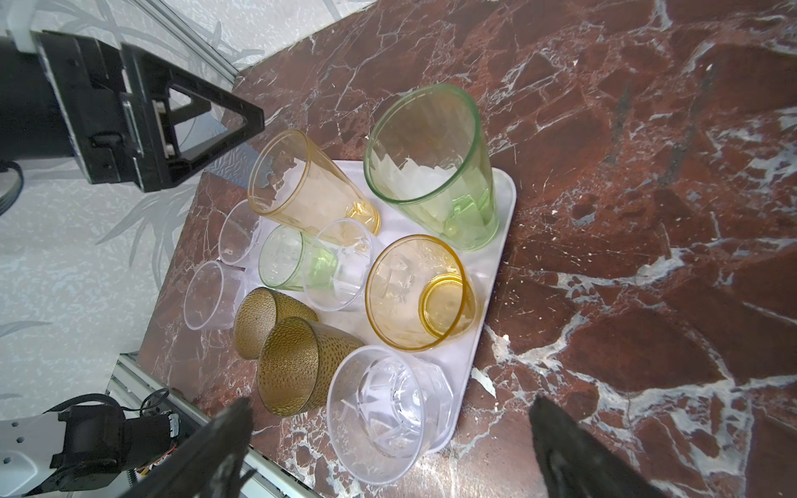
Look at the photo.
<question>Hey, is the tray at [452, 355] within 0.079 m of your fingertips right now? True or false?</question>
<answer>False</answer>
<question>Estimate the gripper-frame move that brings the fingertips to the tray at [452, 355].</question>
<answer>Right: 0.060 m, down: 0.118 m, forward: 0.139 m</answer>
